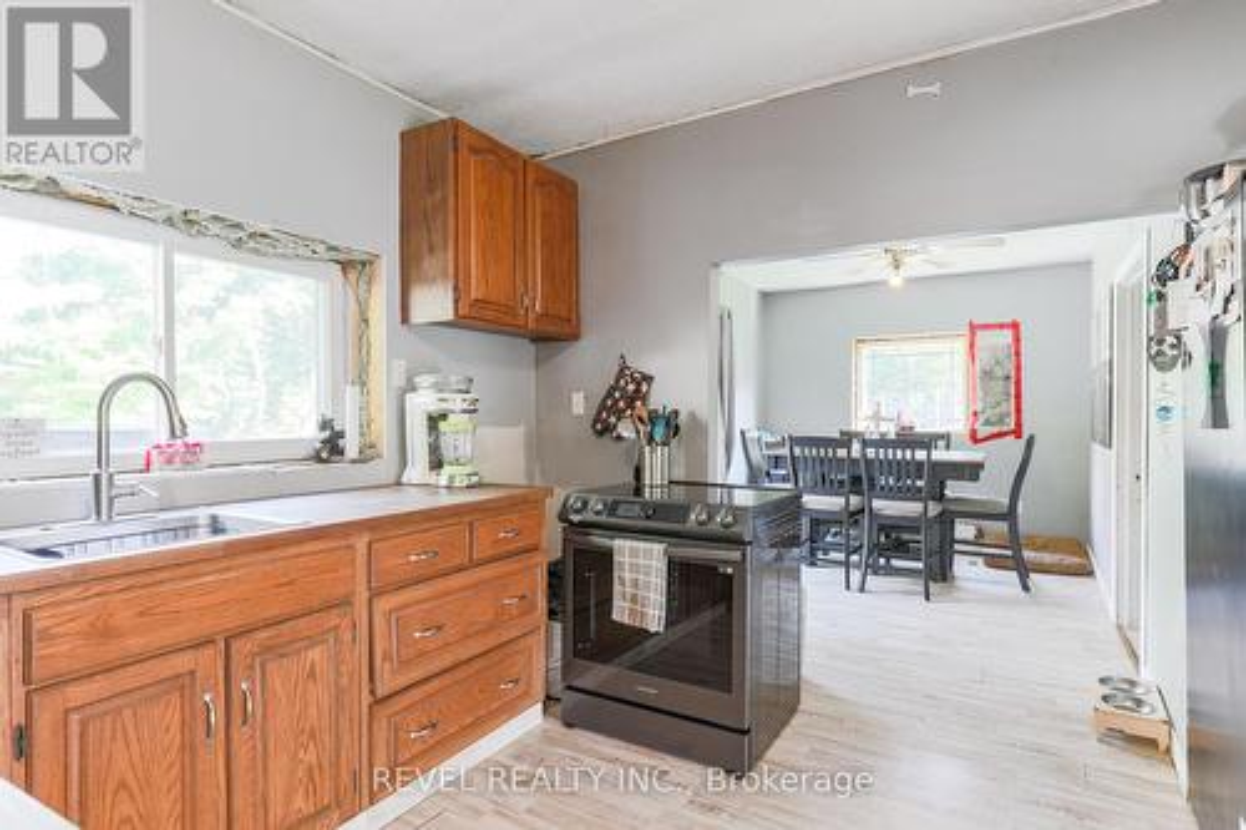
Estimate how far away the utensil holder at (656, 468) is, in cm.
275.0
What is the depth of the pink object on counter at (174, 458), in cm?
198.6
